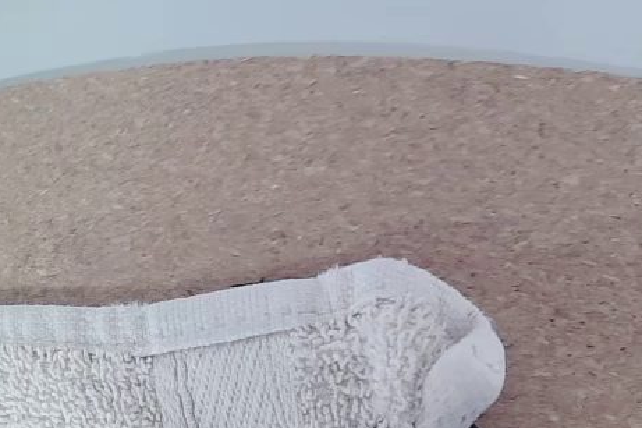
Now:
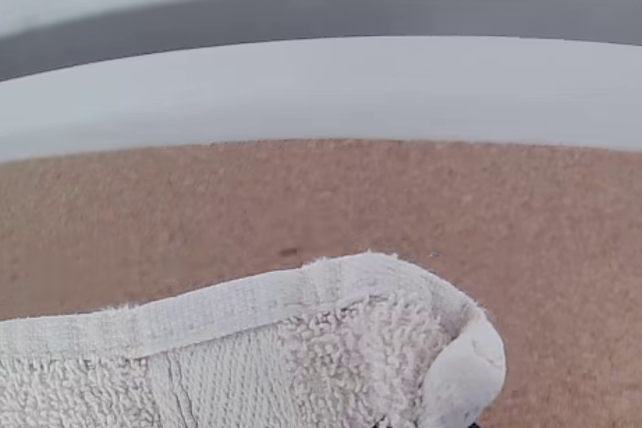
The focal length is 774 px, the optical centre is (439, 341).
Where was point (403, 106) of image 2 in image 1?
[445, 8]
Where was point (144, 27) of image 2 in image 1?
out of view
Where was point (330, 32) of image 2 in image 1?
out of view
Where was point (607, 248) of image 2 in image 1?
out of view
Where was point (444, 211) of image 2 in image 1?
[527, 210]
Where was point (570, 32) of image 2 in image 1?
out of view
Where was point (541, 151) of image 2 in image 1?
out of view
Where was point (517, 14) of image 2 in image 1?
out of view
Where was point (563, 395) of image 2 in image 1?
out of view
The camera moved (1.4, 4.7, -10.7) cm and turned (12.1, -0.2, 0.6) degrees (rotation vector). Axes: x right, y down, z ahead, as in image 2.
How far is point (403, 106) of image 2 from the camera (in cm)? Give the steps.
Same point in image 1: (445, 8)
Lens distortion: too large to triangulate
Estimated depth ≈ 26.4 cm
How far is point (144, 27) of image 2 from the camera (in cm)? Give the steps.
Same point in image 1: out of view, so can't triangulate
Estimated depth ≈ 61.4 cm
